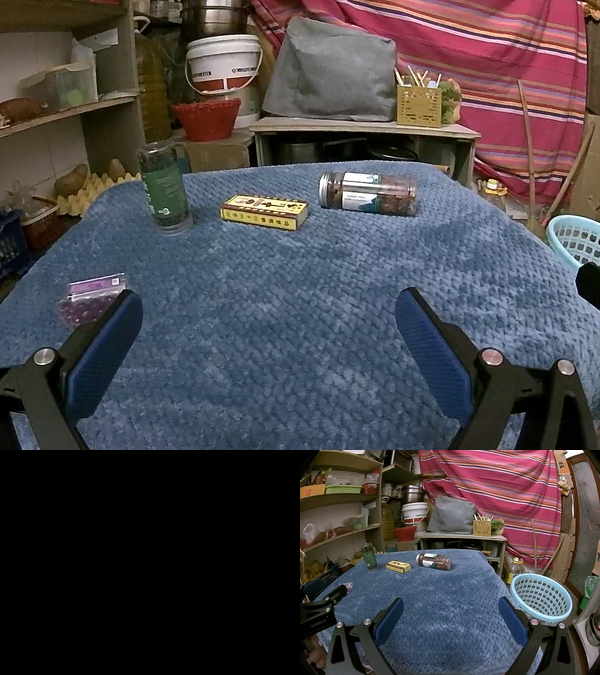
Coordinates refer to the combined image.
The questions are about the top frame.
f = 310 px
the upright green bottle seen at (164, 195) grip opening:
5 centimetres
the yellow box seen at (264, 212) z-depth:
44 centimetres
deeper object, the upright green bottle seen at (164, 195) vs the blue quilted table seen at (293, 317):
The upright green bottle
